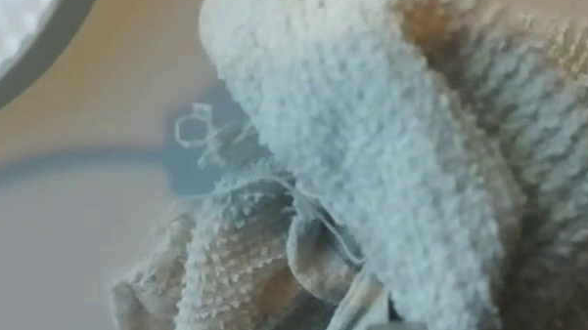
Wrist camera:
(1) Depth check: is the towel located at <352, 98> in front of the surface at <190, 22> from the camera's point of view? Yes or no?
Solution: Yes.
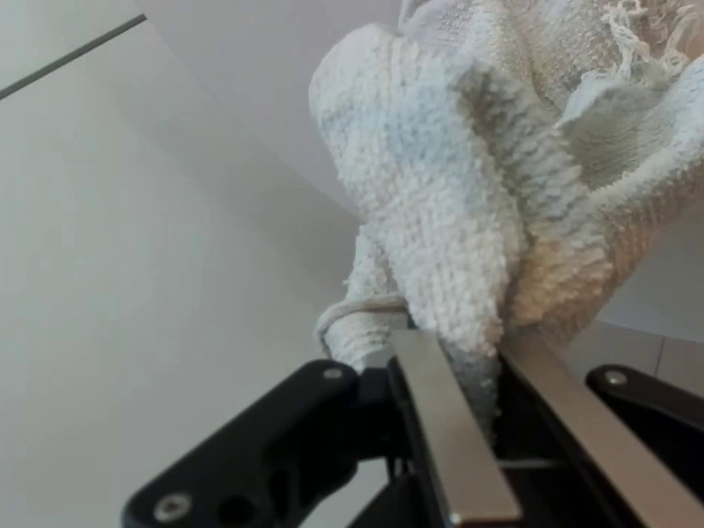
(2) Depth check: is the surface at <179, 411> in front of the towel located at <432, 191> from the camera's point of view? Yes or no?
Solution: No.
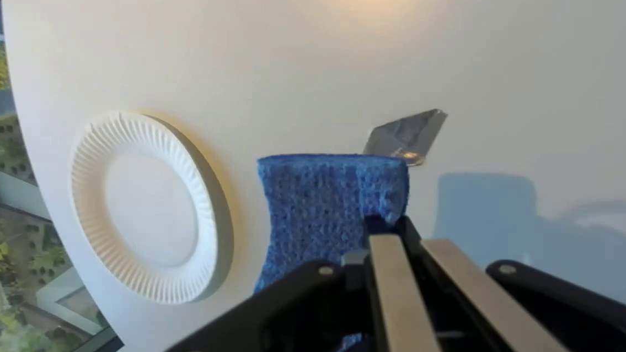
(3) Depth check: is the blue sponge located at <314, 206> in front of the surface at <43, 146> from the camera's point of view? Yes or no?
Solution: Yes.
